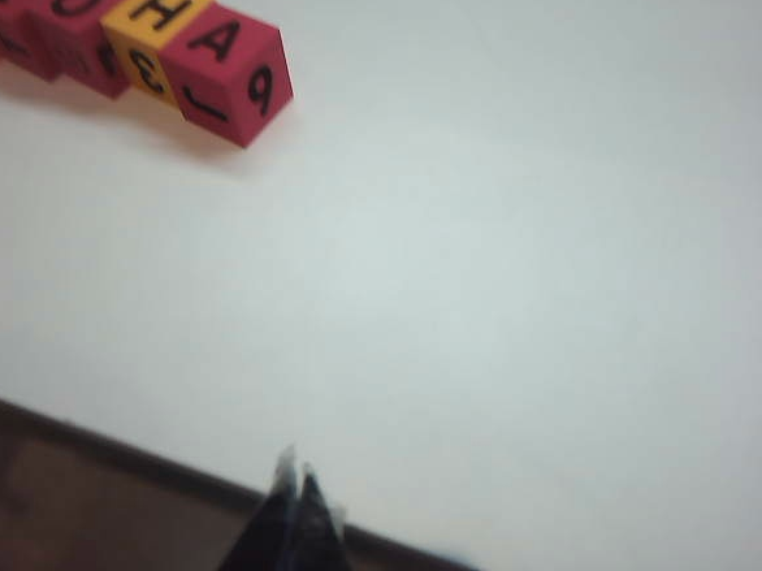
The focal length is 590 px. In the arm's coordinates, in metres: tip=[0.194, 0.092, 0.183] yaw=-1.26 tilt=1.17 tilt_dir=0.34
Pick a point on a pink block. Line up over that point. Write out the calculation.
Pink block: pixel (225, 69)
Where the gripper would land: below the picture
Offset right in the picture: about -0.074 m
Offset up in the picture: about 0.243 m
Picture right, in the arm's axes = (cos(yaw), sin(yaw)) = (cos(-1.26), sin(-1.26)) = (0.306, -0.952)
Picture up, in the arm's axes = (-sin(yaw), cos(yaw)) = (0.952, 0.306)
Move = offset right * picture right + offset up * picture up = -0.074 * (0.306, -0.952) + 0.243 * (0.952, 0.306) = (0.209, 0.145) m
Goal = tip + move = (0.194, 0.092) + (0.209, 0.145) = (0.403, 0.237) m
Distance to move = sqrt(0.209^2 + 0.145^2) = 0.254 m
Lined up to begin with (within 0.02 m)? 0.254 >= 0.02, so no
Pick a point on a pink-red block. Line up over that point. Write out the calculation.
Pink-red block: pixel (0, 1)
Where the gripper would land: below the picture
Offset right in the picture: about -0.224 m
Offset up in the picture: about 0.312 m
Picture right, in the arm's axes = (cos(yaw), sin(yaw)) = (cos(-1.26), sin(-1.26)) = (0.306, -0.952)
Picture up, in the arm's axes = (-sin(yaw), cos(yaw)) = (0.952, 0.306)
Move = offset right * picture right + offset up * picture up = -0.224 * (0.306, -0.952) + 0.312 * (0.952, 0.306) = (0.228, 0.309) m
Goal = tip + move = (0.194, 0.092) + (0.228, 0.309) = (0.422, 0.401) m
Distance to move = sqrt(0.228^2 + 0.309^2) = 0.384 m
Lined up to begin with (within 0.02 m)? 0.384 >= 0.02, so no
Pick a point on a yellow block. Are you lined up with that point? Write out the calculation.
Yellow block: pixel (147, 18)
Where the gripper would land: below the picture
Offset right in the picture: about -0.126 m
Offset up in the picture: about 0.288 m
Picture right, in the arm's axes = (cos(yaw), sin(yaw)) = (cos(-1.26), sin(-1.26)) = (0.306, -0.952)
Picture up, in the arm's axes = (-sin(yaw), cos(yaw)) = (0.952, 0.306)
Move = offset right * picture right + offset up * picture up = -0.126 * (0.306, -0.952) + 0.288 * (0.952, 0.306) = (0.236, 0.208) m
Goal = tip + move = (0.194, 0.092) + (0.236, 0.208) = (0.430, 0.300) m
Distance to move = sqrt(0.236^2 + 0.208^2) = 0.315 m
Lined up (within 0.02 m)? 0.315 >= 0.02, so no
